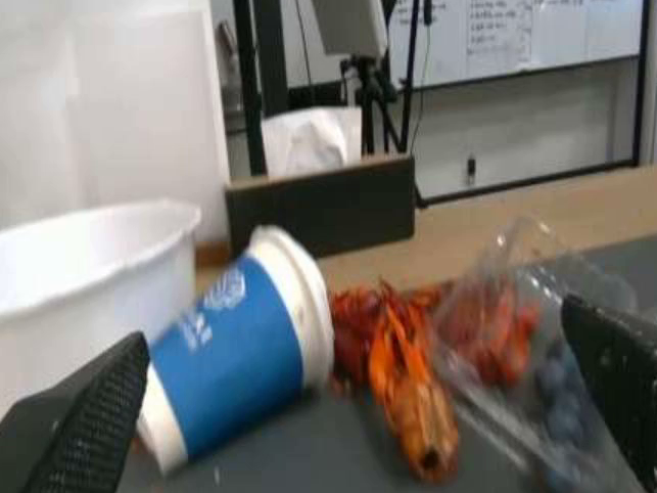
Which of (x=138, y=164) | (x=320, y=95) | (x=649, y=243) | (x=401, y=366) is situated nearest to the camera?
(x=401, y=366)

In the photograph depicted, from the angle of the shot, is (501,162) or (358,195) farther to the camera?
(501,162)

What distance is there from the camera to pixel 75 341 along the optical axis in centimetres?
28.2

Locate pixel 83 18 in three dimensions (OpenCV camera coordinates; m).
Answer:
(-0.298, -0.207, 0.604)

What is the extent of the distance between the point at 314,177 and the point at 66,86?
12.67 inches

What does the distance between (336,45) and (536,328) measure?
1.214 m

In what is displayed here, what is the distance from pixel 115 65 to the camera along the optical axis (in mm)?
571

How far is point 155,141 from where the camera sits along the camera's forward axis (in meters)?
0.601

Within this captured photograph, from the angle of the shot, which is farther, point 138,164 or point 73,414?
point 138,164

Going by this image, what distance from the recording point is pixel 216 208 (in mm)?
642

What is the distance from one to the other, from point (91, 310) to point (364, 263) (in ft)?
1.131

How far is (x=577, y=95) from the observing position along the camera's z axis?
308.1 cm

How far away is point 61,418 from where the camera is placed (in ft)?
0.272

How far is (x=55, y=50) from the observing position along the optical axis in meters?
0.602

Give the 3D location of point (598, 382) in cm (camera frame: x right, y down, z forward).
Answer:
(5.8, 2.2, 10.8)

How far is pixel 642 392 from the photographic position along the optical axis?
0.094 metres

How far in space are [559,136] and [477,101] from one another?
596 millimetres

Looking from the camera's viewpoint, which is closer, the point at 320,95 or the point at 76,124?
the point at 76,124

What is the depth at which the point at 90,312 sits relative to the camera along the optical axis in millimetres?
283

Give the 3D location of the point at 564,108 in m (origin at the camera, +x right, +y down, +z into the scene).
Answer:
(1.415, -0.613, 3.073)

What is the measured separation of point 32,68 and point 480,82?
95.29 inches

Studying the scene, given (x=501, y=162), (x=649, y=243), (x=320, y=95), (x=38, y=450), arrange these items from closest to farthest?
(x=38, y=450)
(x=649, y=243)
(x=320, y=95)
(x=501, y=162)

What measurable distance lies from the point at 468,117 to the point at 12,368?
2.885 metres
